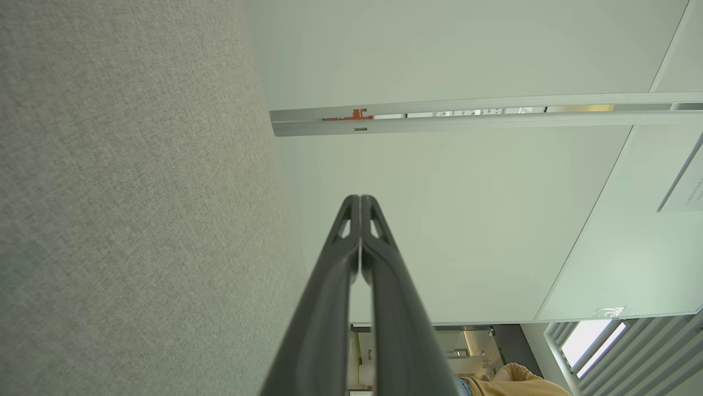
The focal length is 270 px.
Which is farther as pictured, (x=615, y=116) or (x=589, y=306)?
(x=589, y=306)

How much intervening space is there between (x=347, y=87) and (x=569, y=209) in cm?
80.0

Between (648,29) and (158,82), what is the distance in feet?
3.047

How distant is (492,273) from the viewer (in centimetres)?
104.4

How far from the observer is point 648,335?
6.419ft

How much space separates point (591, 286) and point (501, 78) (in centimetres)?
95.6

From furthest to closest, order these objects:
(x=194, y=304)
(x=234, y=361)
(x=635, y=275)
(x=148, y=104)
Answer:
(x=635, y=275) → (x=234, y=361) → (x=194, y=304) → (x=148, y=104)

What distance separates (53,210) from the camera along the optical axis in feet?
0.391

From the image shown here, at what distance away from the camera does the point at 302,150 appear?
2.589ft

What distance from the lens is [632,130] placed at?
700 millimetres

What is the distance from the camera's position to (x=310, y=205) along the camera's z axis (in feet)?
2.941

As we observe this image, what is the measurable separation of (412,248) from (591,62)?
0.726m

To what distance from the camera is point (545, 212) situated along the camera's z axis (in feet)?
2.829

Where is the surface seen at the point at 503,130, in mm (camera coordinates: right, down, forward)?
(408, -153, 723)

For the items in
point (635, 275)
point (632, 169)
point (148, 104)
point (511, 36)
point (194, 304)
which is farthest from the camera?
point (635, 275)

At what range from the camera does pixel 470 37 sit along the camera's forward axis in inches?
23.86

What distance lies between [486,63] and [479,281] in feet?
2.728

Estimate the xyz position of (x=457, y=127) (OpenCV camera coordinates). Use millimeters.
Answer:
(283, -159, 725)

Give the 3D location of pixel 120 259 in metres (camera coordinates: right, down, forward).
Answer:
(-0.136, 0.042, 0.151)

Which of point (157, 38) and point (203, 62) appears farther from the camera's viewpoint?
point (203, 62)

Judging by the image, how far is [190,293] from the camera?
8.08 inches

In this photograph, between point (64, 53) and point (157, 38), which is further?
point (157, 38)

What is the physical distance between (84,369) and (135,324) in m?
0.032
